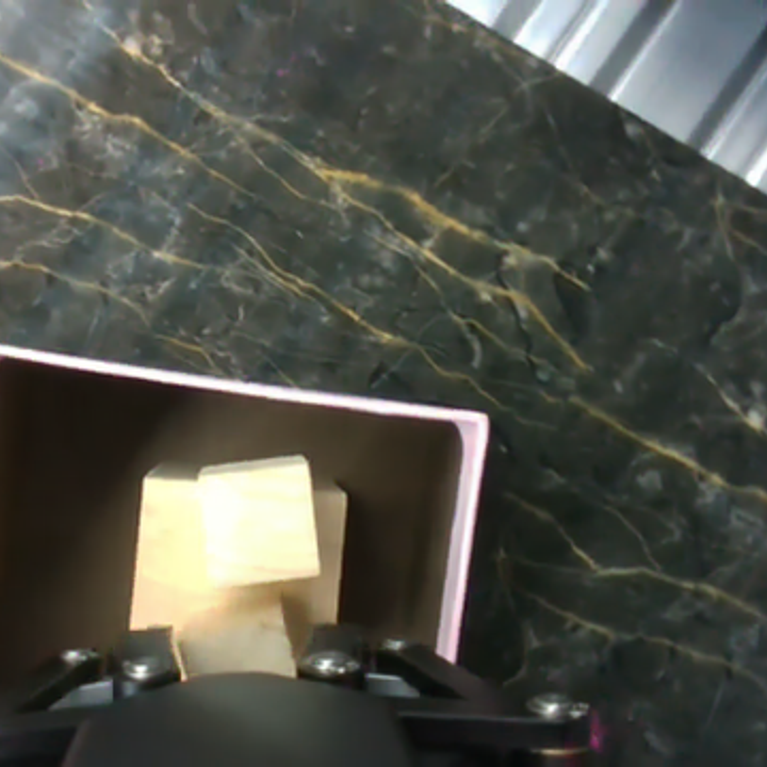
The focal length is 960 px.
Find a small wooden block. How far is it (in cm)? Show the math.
Pixel: (256, 493)
Endpoints: (252, 460), (265, 581)
Size in the image = sqrt((265 - 252)**2 + (581 - 460)**2) = 122 px
Real size ~ 3.2 cm
Depth = focal length * real size / size in the image = 960 * 3.2 / 122 = 25.2 cm
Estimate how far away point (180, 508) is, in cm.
27.5
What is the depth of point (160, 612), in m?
0.279
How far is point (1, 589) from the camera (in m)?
0.333
